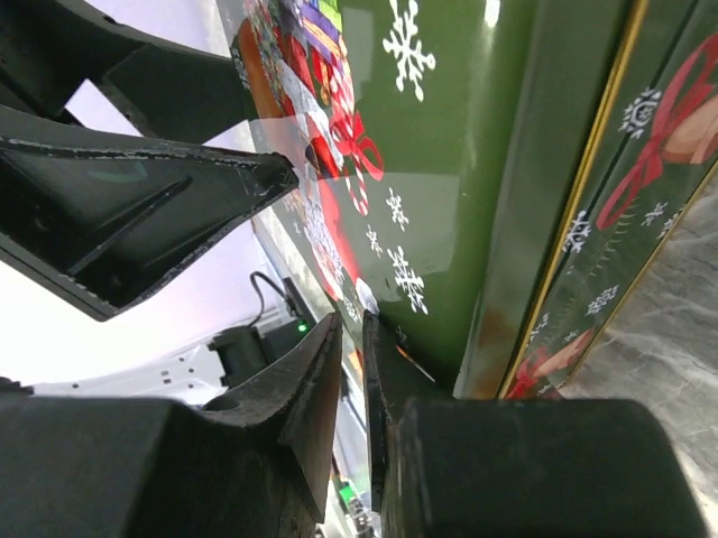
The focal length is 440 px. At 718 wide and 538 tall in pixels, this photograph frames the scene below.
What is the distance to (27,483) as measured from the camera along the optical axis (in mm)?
31

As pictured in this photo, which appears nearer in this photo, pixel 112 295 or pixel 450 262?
pixel 450 262

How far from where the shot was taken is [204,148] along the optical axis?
14.6cm

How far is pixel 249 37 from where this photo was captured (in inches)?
5.80

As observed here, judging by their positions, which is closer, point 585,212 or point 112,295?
point 585,212

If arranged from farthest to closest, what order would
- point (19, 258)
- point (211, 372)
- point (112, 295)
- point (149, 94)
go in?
point (211, 372) → point (149, 94) → point (112, 295) → point (19, 258)

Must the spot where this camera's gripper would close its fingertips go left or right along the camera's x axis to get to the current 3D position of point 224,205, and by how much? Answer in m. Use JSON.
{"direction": "left", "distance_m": 0.045}

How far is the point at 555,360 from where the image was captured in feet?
0.415

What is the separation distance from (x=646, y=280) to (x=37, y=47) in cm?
24.4

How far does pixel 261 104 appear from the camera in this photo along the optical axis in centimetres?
17.0

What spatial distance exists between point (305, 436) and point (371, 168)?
0.056m

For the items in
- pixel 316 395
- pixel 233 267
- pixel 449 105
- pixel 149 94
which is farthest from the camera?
pixel 233 267

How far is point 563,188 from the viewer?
68 mm

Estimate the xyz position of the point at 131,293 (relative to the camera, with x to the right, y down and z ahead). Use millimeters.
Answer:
(-85, 10, 159)

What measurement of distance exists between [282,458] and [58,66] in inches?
8.33

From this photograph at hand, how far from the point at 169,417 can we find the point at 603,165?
0.220 feet

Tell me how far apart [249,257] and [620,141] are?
2.795ft

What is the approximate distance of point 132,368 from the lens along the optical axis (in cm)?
49.1

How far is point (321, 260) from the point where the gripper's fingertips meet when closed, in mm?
45

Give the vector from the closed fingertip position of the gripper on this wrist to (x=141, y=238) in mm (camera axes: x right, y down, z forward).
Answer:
(-75, -29, 7)

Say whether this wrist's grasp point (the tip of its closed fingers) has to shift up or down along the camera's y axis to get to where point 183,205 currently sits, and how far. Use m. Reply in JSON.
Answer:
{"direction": "up", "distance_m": 0.040}

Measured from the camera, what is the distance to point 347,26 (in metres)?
0.079

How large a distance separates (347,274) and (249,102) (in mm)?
90

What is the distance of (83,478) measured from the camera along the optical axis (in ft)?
0.101

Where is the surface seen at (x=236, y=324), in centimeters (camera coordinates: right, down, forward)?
(-28.5, 12.6, 95.9)

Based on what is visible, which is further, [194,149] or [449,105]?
[194,149]

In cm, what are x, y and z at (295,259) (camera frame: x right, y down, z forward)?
(-9.4, -0.9, 57.7)
